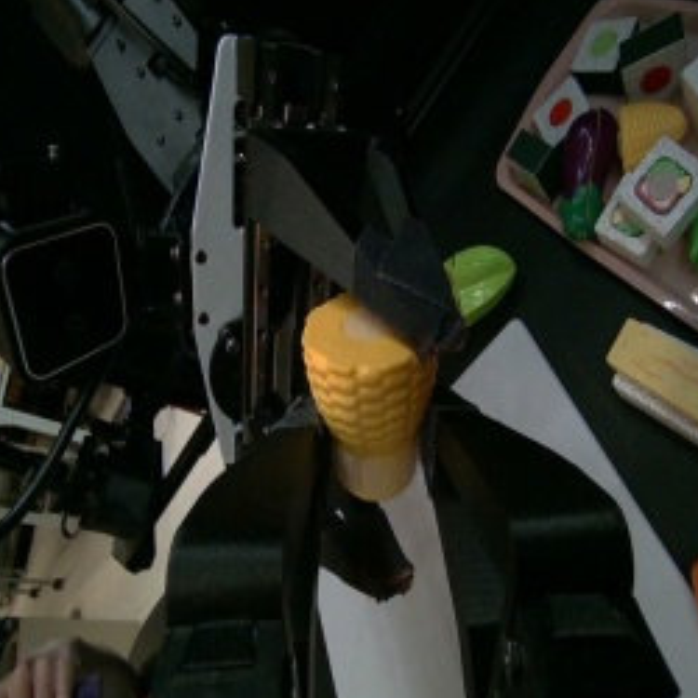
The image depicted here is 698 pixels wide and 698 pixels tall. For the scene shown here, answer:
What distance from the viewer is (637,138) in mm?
311

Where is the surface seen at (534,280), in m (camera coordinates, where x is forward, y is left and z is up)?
(0.374, -0.159, 0.044)

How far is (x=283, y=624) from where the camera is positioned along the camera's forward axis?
0.238 ft

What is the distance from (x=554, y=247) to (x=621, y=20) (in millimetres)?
144

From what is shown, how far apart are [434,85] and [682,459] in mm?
413

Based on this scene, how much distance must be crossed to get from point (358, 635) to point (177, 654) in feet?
1.208

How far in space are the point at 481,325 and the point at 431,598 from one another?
184 mm

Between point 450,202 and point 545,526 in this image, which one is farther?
point 450,202

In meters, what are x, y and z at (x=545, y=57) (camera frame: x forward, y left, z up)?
(0.436, -0.197, 0.219)

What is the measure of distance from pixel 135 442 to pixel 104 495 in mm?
94

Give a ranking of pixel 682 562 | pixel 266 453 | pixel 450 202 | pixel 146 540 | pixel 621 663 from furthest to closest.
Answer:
pixel 146 540
pixel 450 202
pixel 682 562
pixel 266 453
pixel 621 663

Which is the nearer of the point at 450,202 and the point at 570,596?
the point at 570,596

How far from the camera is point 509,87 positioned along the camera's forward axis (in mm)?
459

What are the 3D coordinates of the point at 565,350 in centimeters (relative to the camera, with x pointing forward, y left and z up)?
(33.7, -16.7, -0.1)

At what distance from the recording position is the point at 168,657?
0.068 meters

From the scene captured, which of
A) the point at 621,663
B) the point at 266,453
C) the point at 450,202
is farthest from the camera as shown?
the point at 450,202

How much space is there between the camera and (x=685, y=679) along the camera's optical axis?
23.5 centimetres

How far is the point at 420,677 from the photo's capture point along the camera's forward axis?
1.126ft

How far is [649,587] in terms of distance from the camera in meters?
0.256

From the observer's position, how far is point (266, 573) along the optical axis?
71 millimetres

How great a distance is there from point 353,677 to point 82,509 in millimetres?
558

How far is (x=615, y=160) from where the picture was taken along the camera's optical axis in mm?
340
